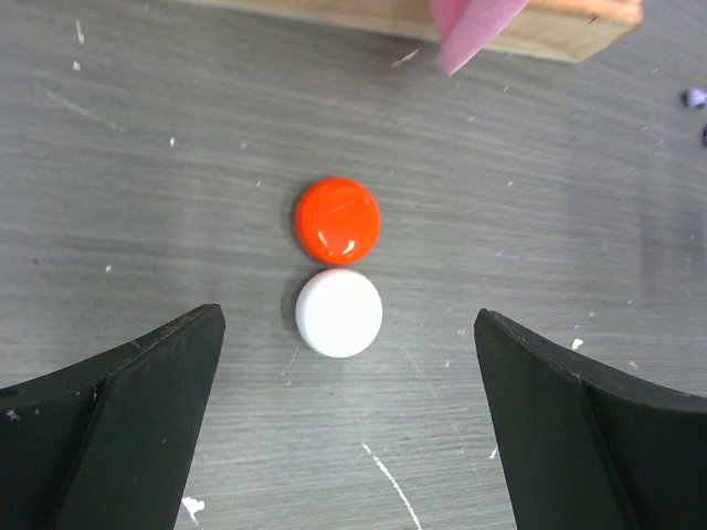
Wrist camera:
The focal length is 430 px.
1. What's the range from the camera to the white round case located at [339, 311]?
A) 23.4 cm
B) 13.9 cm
A) 23.4 cm
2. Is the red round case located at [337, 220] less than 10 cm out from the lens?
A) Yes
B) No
B) No
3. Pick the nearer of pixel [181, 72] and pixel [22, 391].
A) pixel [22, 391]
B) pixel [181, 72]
A) pixel [22, 391]
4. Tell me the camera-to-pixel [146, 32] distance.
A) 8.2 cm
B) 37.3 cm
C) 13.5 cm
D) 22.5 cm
D) 22.5 cm
